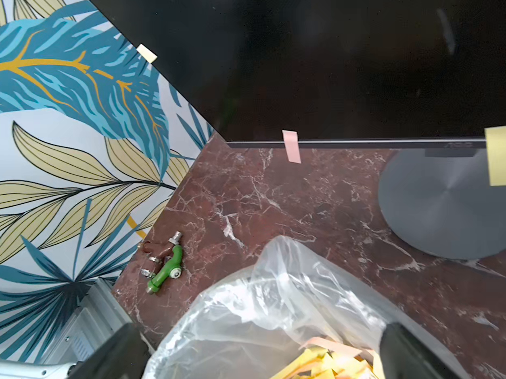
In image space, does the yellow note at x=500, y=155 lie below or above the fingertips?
above

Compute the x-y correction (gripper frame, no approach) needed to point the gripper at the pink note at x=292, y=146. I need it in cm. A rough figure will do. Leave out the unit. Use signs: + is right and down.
(4, 4)

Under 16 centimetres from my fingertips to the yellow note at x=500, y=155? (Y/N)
N

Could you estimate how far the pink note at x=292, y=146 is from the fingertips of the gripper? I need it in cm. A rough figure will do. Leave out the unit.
31

